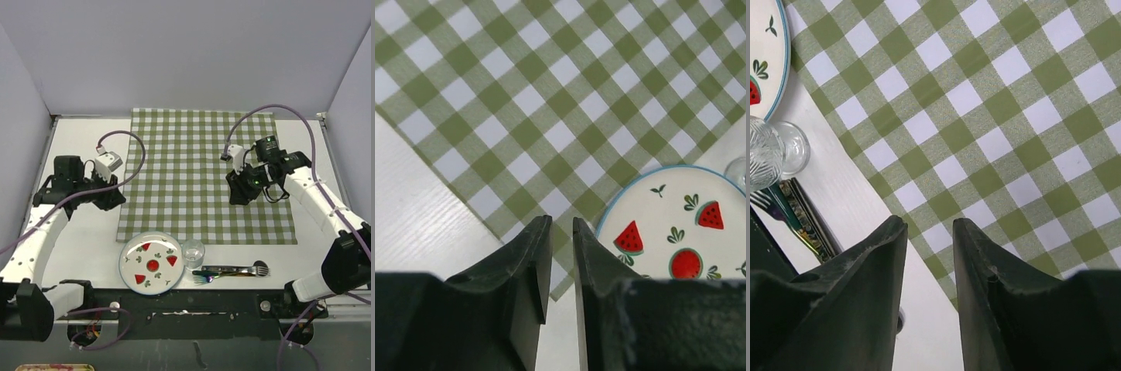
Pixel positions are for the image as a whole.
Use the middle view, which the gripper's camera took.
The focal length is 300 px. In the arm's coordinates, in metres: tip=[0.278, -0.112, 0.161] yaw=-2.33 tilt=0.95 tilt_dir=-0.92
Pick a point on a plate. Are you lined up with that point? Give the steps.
Plate: pixel (683, 232)
Where the gripper would land, going straight down: (534, 211)
Gap right in the picture ≈ 0.161 m
Gap up in the picture ≈ -0.023 m
Picture right, in the arm's axes = (cos(yaw), sin(yaw)) = (cos(-2.33), sin(-2.33)) = (-0.688, -0.725)
Picture up, in the arm's axes = (-sin(yaw), cos(yaw)) = (0.725, -0.688)
Move = gap right × picture right + gap up × picture up = 0.161 × (-0.688, -0.725) + (-0.023) × (0.725, -0.688) = (-0.127, -0.101) m
Target = tip + move = (0.278, -0.112) + (-0.127, -0.101) = (0.151, -0.213) m
Length of the move = √((-0.127)² + (-0.101)²) = 0.162 m
Lined up (within 0.02 m)? 0.162 ≥ 0.02, so no
